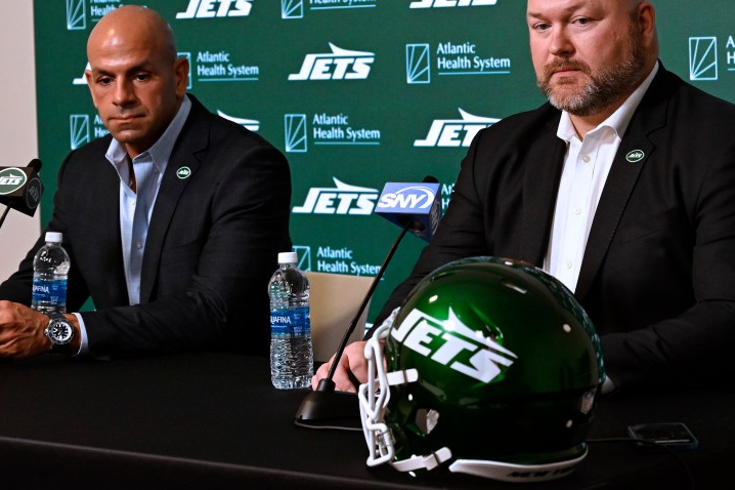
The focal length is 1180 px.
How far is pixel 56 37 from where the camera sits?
513 cm

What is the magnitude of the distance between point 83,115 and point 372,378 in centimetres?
392

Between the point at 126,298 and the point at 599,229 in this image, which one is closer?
the point at 599,229

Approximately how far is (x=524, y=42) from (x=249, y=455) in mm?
2930

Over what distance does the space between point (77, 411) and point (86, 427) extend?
13 centimetres

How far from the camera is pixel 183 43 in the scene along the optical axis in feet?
16.0

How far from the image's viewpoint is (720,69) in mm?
3863

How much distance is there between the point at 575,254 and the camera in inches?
94.7

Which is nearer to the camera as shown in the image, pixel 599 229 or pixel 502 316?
pixel 502 316

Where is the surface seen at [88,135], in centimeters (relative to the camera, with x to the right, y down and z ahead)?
(-119, -47, 506)

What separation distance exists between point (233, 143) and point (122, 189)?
308 mm

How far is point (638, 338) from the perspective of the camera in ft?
6.27

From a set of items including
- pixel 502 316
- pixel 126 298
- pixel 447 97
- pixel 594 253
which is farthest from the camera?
pixel 447 97

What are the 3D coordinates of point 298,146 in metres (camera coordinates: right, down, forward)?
(-0.27, -0.39, 4.66)

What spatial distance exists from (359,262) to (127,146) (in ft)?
5.71

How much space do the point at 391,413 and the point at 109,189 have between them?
168 cm

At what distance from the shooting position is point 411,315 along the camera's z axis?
140cm

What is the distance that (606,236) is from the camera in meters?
2.29

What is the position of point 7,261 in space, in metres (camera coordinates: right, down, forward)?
(-1.63, 0.08, 5.37)

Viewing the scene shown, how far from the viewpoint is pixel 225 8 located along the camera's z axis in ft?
15.6

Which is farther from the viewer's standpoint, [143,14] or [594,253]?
[143,14]

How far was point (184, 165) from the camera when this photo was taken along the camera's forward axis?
285 cm

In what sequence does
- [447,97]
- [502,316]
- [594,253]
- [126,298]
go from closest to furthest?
[502,316]
[594,253]
[126,298]
[447,97]
